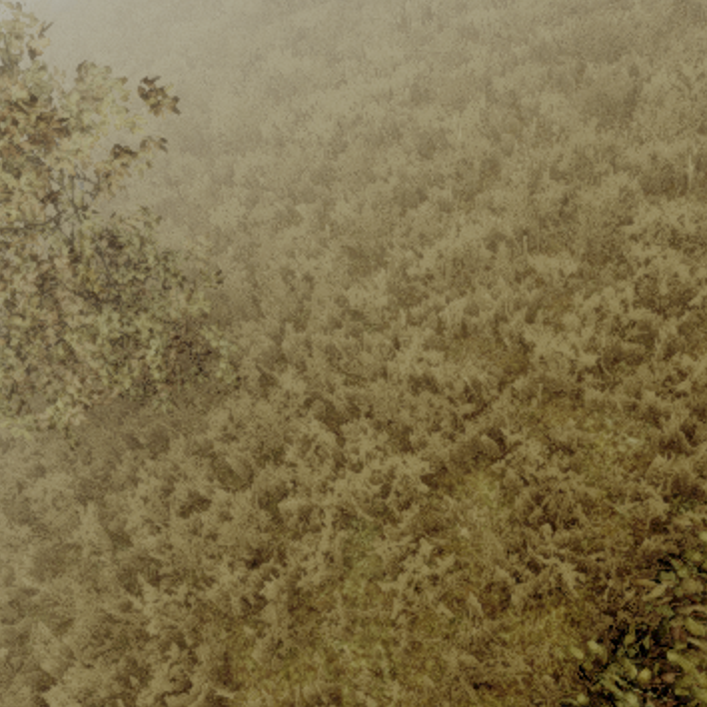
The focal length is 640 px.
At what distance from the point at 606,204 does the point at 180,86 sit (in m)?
8.94

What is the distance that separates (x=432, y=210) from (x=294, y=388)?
290 centimetres

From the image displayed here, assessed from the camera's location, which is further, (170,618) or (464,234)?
(464,234)

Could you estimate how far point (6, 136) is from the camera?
4.61 m

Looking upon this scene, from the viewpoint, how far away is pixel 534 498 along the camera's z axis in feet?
17.4

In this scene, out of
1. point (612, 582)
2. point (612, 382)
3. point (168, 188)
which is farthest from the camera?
point (168, 188)

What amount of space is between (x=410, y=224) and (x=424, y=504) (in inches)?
137

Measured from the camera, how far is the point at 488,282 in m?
6.93

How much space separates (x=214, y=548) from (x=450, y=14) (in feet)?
29.2

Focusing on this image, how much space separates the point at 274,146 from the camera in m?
9.90

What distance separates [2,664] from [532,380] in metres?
5.64

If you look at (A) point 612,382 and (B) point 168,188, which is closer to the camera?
(A) point 612,382

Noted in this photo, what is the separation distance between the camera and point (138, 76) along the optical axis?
12269 mm

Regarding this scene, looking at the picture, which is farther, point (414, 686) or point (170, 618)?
point (170, 618)

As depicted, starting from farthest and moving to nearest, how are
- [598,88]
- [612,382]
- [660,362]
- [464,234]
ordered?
[598,88], [464,234], [612,382], [660,362]

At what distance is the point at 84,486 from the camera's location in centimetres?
689

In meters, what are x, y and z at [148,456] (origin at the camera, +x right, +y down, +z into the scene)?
(-2.35, 1.19, 7.01)

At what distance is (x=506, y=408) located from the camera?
18.3 feet

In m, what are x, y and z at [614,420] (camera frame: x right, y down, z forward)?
(2.21, 0.62, 5.69)

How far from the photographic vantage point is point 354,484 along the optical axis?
5.56 m

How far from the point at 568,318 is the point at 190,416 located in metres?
4.02

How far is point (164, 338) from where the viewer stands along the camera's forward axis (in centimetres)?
601

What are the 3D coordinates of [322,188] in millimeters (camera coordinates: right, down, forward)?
(-454, -2089, 8901)
